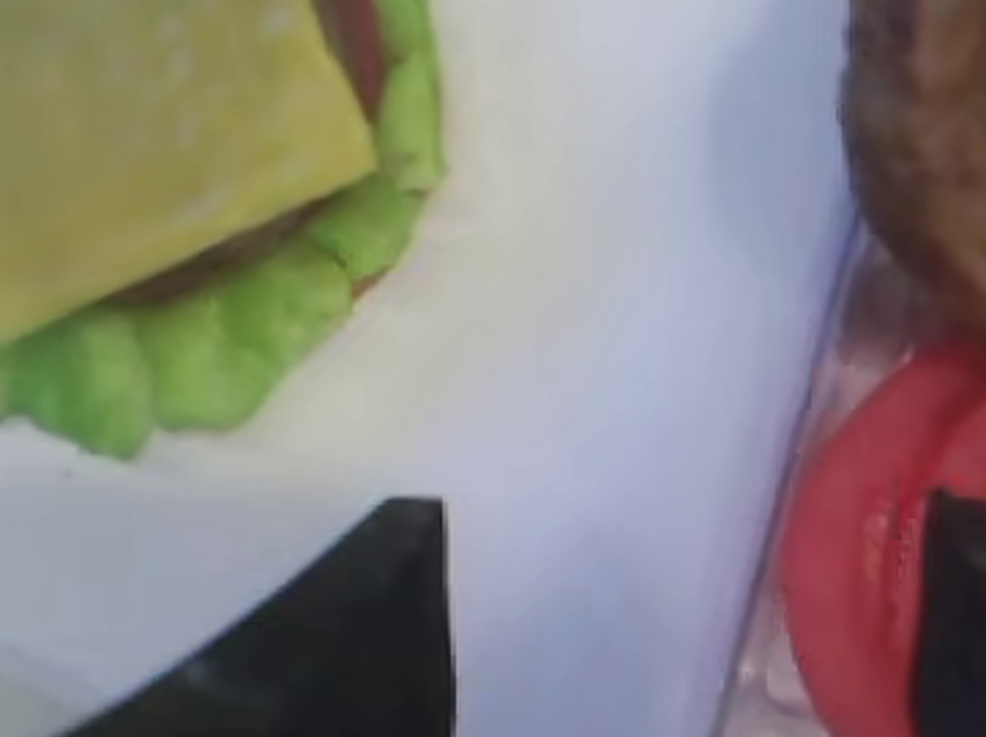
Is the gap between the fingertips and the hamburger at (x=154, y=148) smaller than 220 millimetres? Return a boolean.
true
